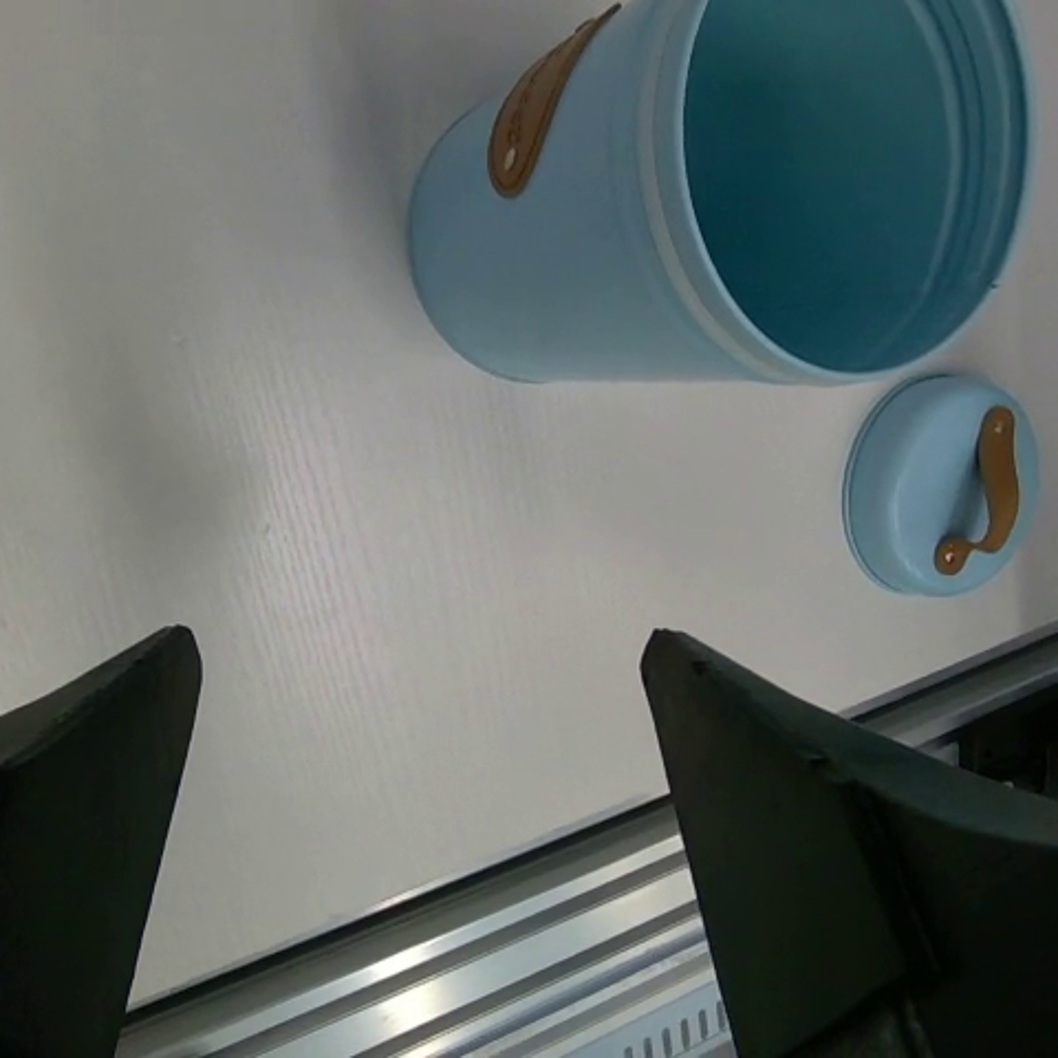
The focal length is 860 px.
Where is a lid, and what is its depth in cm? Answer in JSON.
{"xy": [942, 472], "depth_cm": 39.7}
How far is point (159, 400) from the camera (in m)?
0.285
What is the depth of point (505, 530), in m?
0.342
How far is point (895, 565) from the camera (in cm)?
40.5
